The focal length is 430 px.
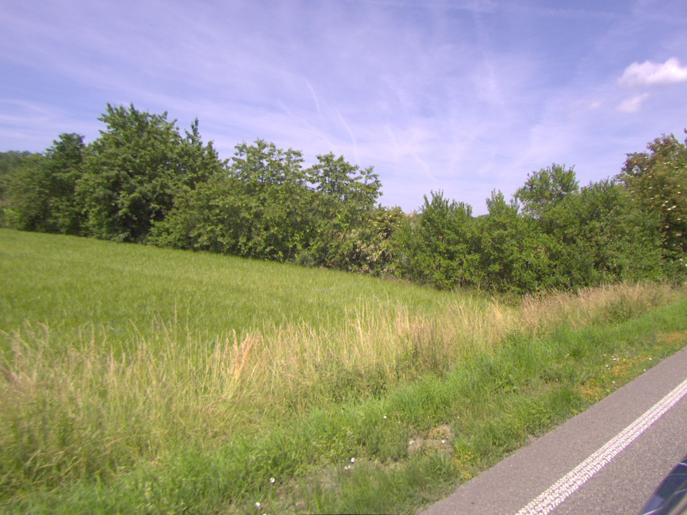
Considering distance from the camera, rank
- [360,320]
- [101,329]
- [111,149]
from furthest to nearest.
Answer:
[111,149]
[360,320]
[101,329]

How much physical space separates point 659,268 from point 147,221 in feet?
94.7

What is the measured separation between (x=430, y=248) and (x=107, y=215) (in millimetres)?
21217

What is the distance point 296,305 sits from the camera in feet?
39.4

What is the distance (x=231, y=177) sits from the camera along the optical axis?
24.5 meters

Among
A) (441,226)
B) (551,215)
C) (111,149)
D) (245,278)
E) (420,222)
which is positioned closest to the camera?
(245,278)

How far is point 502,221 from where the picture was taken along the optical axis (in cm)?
1828

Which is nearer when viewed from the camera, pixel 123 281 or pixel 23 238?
pixel 123 281

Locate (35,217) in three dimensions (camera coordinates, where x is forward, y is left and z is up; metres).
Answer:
(32.73, 23.42, 2.94)

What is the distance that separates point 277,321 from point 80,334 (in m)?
3.87

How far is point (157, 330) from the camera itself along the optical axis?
8646 millimetres

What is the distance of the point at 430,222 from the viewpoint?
68.6 feet

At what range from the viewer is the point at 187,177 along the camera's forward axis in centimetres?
2896

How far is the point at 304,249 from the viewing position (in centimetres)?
2291

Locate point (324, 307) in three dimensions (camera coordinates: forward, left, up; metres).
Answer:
(12.01, 0.53, -1.37)

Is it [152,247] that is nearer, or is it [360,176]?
[360,176]

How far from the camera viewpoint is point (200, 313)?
989 cm

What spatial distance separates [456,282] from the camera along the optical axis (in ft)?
66.5

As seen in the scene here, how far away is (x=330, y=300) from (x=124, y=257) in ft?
42.2

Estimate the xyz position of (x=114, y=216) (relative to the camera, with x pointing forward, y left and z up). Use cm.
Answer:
(2707, 1441, 247)

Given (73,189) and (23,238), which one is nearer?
(23,238)

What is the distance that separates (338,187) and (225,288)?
36.5ft

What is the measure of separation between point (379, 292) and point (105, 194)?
19.2 m
